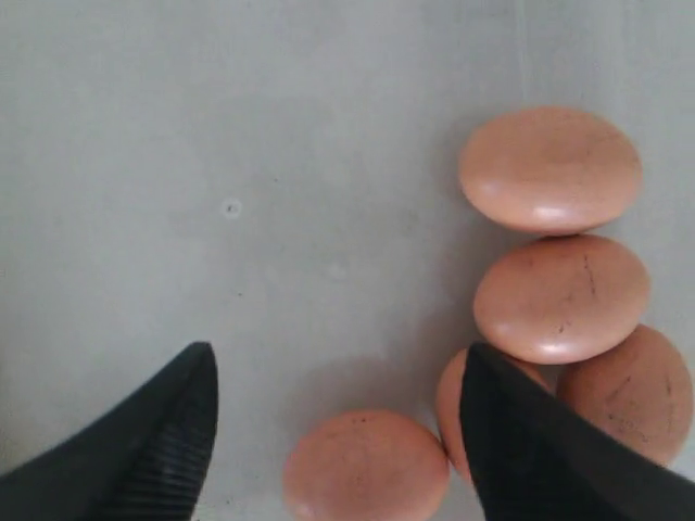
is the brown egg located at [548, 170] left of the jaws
No.

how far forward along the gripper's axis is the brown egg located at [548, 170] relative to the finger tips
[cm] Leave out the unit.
5.4

